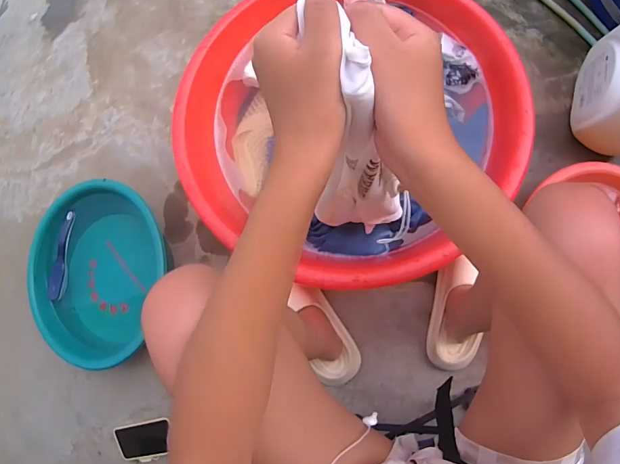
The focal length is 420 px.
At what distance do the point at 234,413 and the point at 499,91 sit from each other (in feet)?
2.070

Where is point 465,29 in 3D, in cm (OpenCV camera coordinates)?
(27.0, -36.4, 64.1)

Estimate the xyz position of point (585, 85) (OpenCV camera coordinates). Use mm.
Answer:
(548, -305, 669)

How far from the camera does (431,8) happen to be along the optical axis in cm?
66.2

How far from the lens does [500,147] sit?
1.989ft

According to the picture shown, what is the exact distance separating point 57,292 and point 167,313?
64.4cm

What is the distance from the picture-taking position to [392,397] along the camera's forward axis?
0.699 m

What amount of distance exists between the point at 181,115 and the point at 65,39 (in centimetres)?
71.3

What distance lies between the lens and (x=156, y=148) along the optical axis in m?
0.864

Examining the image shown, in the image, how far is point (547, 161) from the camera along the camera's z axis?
72.4 centimetres

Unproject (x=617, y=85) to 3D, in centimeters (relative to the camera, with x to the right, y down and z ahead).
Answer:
(53.3, -26.5, 55.2)

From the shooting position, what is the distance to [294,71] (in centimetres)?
21.5

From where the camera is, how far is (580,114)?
0.677 metres

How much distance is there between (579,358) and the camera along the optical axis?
0.715 ft

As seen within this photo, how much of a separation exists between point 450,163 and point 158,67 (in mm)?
902

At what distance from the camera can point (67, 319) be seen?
76.2cm
